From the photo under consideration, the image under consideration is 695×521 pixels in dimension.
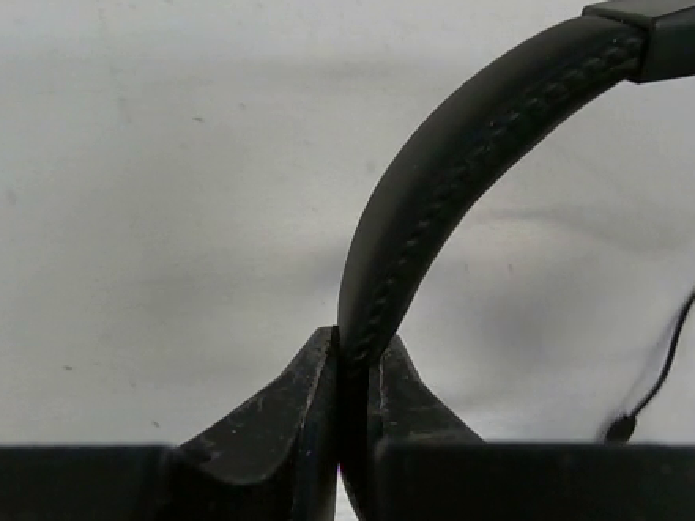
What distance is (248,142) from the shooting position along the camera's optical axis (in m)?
0.309

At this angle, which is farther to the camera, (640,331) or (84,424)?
(640,331)

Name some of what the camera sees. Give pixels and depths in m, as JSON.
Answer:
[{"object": "square black slider block", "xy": [686, 32], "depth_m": 0.104}]

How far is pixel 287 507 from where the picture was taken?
6.5 cm

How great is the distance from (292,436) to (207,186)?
0.237 meters

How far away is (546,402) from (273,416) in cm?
25.7

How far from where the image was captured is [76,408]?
0.284 meters

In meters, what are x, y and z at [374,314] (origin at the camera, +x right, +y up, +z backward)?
(0.005, -0.010, -0.118)

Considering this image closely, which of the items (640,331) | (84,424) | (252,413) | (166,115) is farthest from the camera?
(640,331)

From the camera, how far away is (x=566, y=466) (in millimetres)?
32

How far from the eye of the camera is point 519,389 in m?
0.314

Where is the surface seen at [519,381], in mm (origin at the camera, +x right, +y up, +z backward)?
(89, -63, -315)

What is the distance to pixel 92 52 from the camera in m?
0.304

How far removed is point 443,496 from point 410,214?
0.278 ft

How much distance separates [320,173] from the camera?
31.2cm

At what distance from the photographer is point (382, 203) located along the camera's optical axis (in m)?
0.122

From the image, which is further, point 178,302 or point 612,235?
point 612,235

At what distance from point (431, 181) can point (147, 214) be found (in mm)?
216
